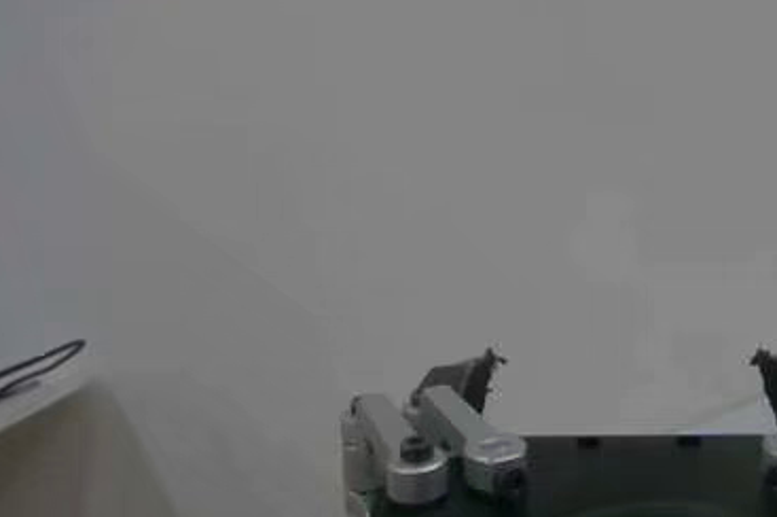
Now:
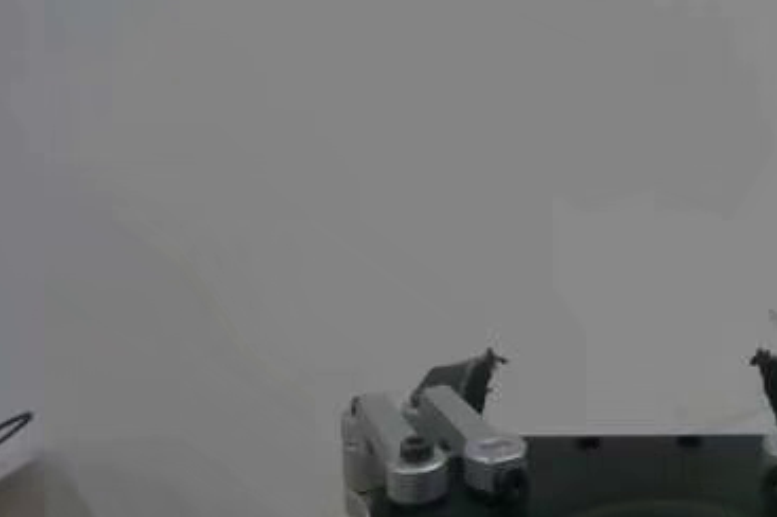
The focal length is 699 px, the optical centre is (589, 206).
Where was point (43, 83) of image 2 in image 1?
[101, 17]
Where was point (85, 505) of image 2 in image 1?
[133, 431]
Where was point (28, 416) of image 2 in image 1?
[81, 343]
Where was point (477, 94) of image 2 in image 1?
[528, 46]
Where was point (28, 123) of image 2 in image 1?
[87, 57]
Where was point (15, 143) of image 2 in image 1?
[74, 75]
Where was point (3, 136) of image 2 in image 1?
[62, 68]
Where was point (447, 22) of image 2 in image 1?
out of view
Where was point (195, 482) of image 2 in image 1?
[237, 417]
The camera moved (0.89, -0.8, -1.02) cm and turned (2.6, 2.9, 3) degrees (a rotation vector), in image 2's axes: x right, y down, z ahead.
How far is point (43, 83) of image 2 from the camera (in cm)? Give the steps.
In image 1: (101, 17)
Lens distortion: too large to triangulate
Depth ≈ 55.4 cm
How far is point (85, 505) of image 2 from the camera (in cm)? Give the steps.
In image 1: (133, 431)
Lens distortion: small
With the camera's turn undone = (133, 431) rotated by (-2.6, -2.9, -3) degrees = (86, 501)
Parallax in y = 501 − 505 = -4 px, too small to triangulate
Depth ≈ 60.3 cm
